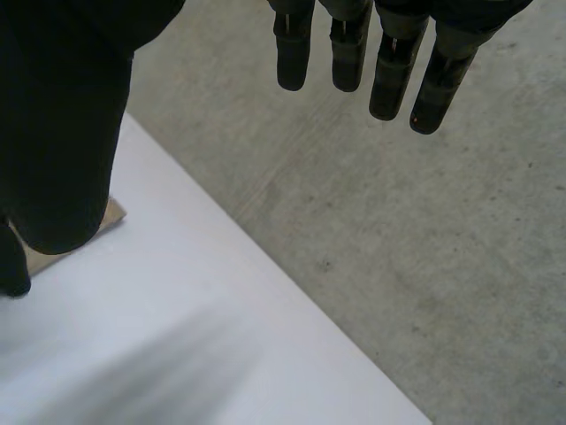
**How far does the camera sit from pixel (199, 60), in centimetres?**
78

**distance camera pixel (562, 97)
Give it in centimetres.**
56

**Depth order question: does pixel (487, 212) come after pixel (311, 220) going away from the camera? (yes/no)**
no

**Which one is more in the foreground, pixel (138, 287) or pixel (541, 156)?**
pixel (138, 287)

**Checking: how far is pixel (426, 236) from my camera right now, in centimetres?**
64

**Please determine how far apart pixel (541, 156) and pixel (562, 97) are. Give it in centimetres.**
10

